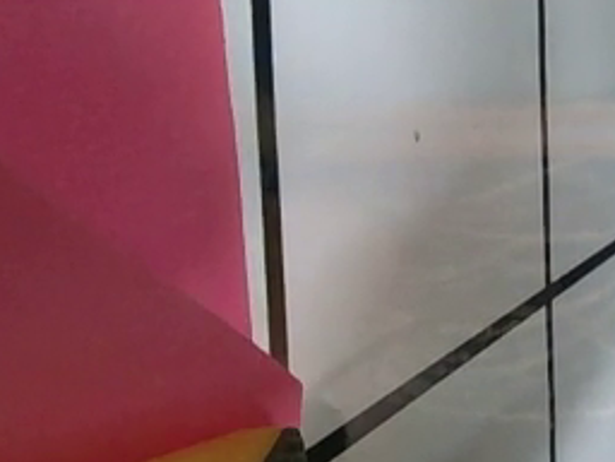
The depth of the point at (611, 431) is 10 inches.
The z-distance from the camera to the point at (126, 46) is 4 inches.
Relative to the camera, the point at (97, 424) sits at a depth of 4 inches.
